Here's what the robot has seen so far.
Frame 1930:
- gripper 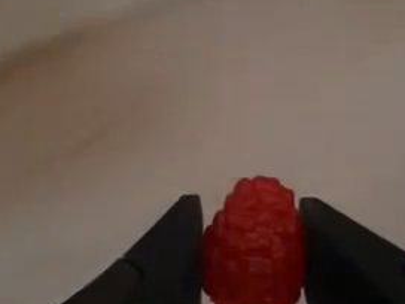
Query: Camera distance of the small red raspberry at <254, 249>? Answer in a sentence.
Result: The depth of the small red raspberry at <254, 249> is 9.3 cm.
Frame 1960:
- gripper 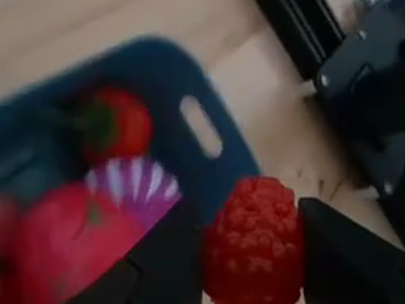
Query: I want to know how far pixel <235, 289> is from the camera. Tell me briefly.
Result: The camera is separated from pixel <235, 289> by 9.2 cm.
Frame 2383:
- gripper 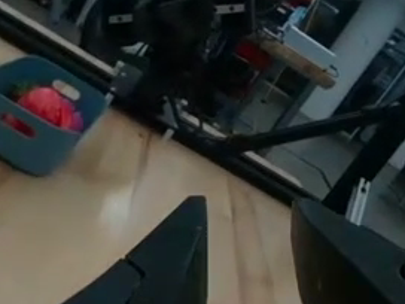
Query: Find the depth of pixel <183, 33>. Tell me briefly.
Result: The distance between the lens and pixel <183, 33> is 55.3 cm.
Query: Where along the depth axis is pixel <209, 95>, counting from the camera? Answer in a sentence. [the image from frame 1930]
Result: From where the picture was taken, pixel <209, 95> is about 15.5 cm away.
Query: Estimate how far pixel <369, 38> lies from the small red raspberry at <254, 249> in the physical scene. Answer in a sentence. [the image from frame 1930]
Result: Going straight from the small red raspberry at <254, 249> to pixel <369, 38> covers 10.7 cm.
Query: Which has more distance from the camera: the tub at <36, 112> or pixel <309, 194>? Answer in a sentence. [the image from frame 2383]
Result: Seen from the camera, of pixel <309, 194> and the tub at <36, 112> the further one is pixel <309, 194>.
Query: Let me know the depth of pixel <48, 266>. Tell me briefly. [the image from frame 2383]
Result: Pixel <48, 266> is at a depth of 36.7 cm.
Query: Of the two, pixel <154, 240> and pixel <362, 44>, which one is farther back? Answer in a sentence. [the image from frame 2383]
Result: Out of pixel <154, 240> and pixel <362, 44>, the one further from the camera is pixel <362, 44>.
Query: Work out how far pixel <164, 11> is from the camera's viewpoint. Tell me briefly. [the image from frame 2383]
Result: The camera is separated from pixel <164, 11> by 53.0 cm.
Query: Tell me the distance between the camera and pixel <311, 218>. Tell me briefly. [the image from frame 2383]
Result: Pixel <311, 218> is at a depth of 9.3 cm.
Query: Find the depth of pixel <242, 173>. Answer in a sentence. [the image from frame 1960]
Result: From where the picture was taken, pixel <242, 173> is about 24.5 cm away.
